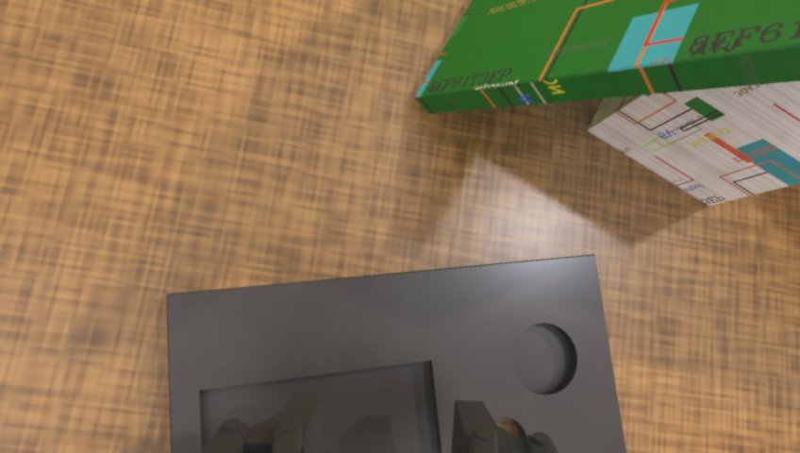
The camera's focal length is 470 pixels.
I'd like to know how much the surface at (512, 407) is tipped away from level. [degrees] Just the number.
0

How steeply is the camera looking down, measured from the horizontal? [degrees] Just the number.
77

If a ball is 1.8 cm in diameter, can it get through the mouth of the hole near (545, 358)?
Yes

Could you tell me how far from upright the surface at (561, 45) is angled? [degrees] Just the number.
32

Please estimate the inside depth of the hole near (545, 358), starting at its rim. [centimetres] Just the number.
0.5

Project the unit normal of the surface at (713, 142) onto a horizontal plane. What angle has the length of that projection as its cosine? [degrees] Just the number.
0

